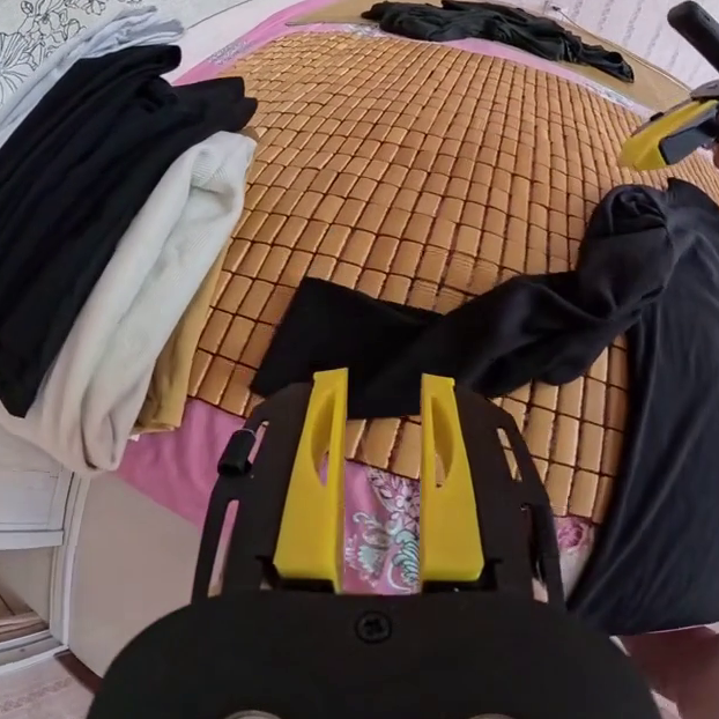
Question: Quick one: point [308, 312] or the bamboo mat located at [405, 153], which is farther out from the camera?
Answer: The bamboo mat located at [405, 153]

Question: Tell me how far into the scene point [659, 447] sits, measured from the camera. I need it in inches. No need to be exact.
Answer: Roughly 8 inches

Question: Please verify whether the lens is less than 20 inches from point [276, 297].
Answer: Yes

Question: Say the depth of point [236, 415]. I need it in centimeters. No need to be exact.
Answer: Roughly 26 centimeters

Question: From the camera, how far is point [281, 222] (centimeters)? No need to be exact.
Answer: Roughly 32 centimeters

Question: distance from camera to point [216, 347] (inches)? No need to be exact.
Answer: Roughly 11 inches

